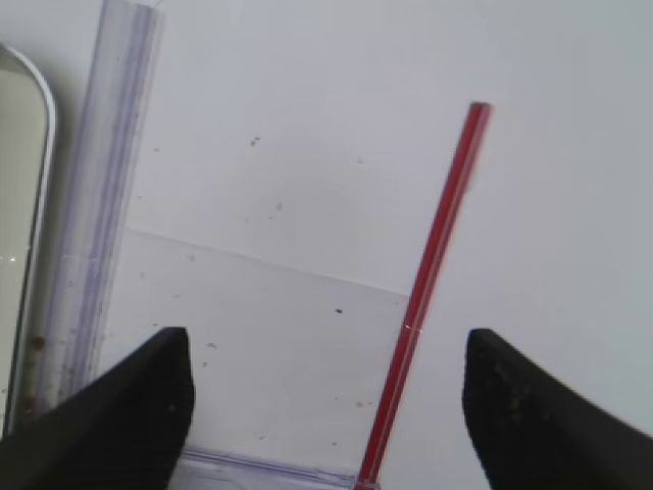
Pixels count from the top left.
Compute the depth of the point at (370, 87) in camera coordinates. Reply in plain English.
The point at (370, 87) appears at a camera distance of 0.240 m.
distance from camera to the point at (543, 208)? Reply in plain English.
The point at (543, 208) sits 0.256 m from the camera.
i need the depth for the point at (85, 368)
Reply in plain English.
The point at (85, 368) sits 0.261 m from the camera.
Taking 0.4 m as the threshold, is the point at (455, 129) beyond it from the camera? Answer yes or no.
no
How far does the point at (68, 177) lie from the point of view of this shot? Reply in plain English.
The scene depth at the point at (68, 177) is 0.240 m.
